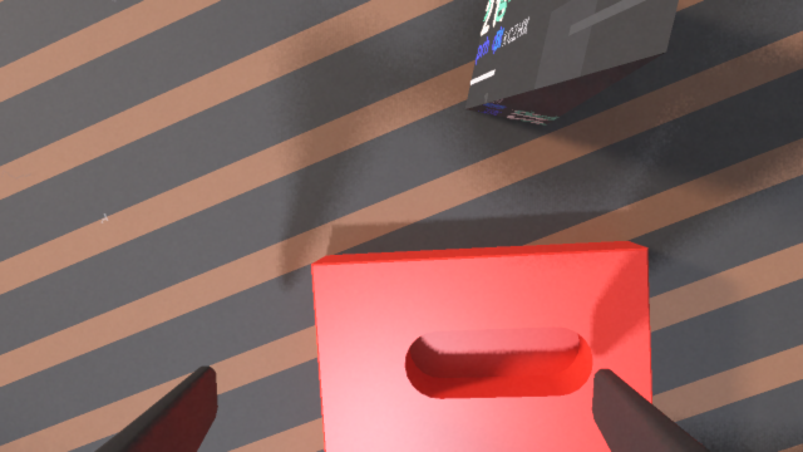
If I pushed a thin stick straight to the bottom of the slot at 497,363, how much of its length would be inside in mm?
approximately 17 mm
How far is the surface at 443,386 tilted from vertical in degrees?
approximately 0°
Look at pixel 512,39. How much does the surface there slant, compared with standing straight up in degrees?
approximately 14°
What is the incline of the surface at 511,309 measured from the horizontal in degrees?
approximately 0°
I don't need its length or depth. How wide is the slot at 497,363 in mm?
approximately 19 mm
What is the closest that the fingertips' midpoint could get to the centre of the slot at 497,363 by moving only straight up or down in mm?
approximately 23 mm
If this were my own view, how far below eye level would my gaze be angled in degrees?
approximately 83°
